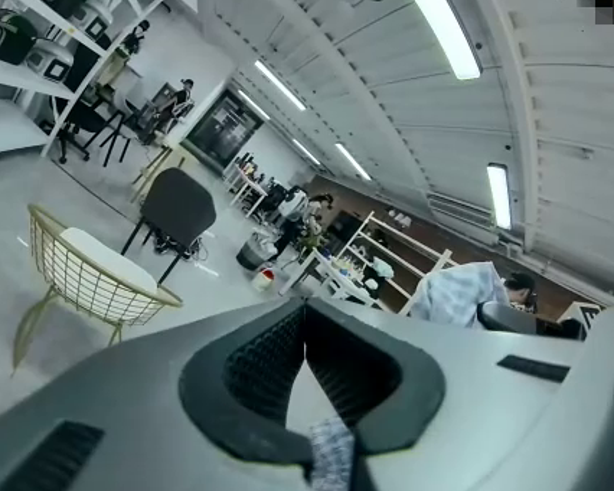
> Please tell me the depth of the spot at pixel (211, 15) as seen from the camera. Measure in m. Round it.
From the viewpoint of this photo, the spot at pixel (211, 15) is 2.4 metres away.
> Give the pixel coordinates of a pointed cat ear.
I can't answer that: there isn't a pointed cat ear in the photo.
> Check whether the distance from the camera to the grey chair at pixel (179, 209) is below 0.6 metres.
no
